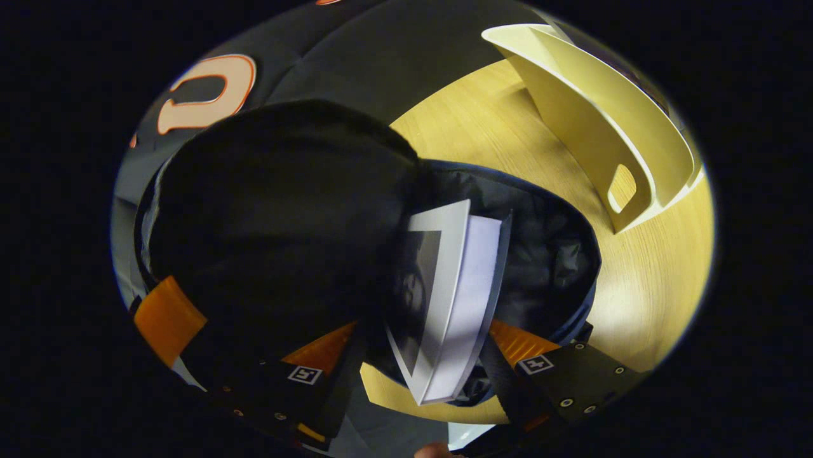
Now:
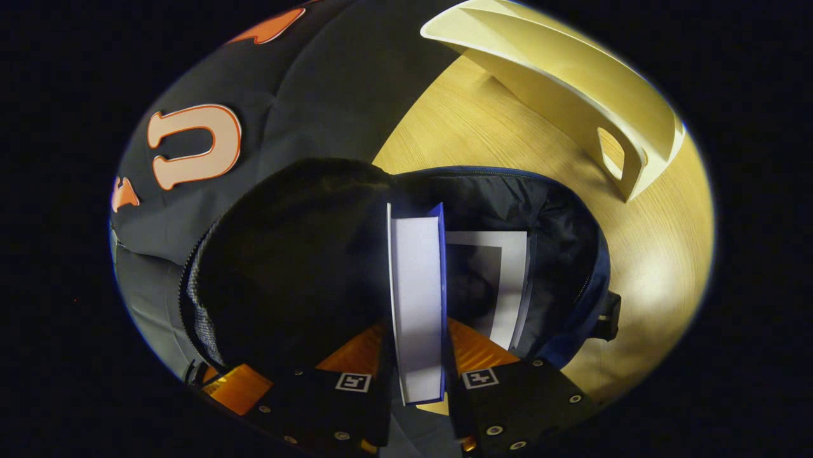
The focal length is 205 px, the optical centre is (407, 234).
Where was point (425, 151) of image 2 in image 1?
[430, 143]
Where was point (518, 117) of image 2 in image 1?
[534, 134]
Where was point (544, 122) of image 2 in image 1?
[558, 144]
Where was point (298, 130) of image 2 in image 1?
[307, 95]
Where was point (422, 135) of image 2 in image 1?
[430, 127]
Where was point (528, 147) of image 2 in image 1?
[537, 164]
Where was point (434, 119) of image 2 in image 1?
[447, 115]
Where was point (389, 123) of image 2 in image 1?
[398, 109]
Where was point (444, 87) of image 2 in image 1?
[467, 88]
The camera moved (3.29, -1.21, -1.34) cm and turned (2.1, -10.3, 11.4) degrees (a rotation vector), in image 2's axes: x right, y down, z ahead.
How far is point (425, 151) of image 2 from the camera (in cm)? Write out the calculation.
In image 1: (430, 143)
Lens distortion: too large to triangulate
Depth by eye ≈ 36.7 cm
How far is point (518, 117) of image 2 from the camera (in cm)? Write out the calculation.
In image 1: (534, 134)
Lens distortion: too large to triangulate
Depth by eye ≈ 20.4 cm
